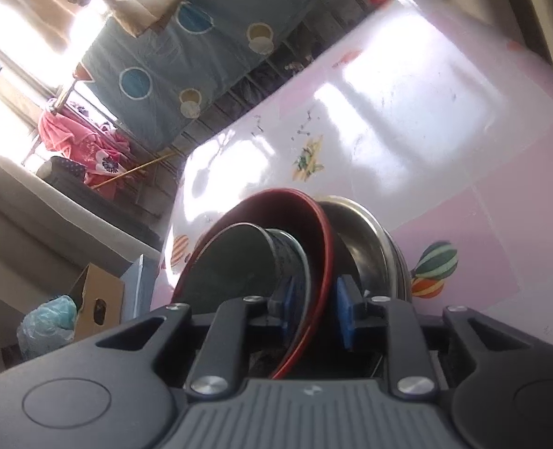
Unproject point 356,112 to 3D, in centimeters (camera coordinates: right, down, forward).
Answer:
(9.5, -13.5, 40.2)

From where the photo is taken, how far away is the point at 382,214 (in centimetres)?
30.1

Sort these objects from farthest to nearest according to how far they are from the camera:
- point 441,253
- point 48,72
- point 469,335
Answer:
point 48,72, point 441,253, point 469,335

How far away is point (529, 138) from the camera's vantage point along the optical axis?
0.220 metres

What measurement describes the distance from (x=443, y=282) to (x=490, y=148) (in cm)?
12.0

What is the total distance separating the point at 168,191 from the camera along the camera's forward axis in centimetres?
235.6

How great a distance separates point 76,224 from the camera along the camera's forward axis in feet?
4.033

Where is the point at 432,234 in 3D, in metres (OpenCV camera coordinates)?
(0.121, 0.009, 0.254)

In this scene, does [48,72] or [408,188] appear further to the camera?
[48,72]

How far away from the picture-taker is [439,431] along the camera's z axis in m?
0.043

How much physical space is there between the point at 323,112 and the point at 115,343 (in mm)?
437

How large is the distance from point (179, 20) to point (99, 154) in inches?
50.36

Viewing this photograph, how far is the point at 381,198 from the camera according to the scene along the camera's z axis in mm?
312

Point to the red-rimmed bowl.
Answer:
[313, 237]

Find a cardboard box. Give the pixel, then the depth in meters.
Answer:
(97, 302), 0.831 meters

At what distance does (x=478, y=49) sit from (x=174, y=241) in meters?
0.538

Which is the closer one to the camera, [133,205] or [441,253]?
[441,253]

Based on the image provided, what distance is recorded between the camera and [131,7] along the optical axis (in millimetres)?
1123

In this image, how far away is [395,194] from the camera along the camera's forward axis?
30.1 centimetres
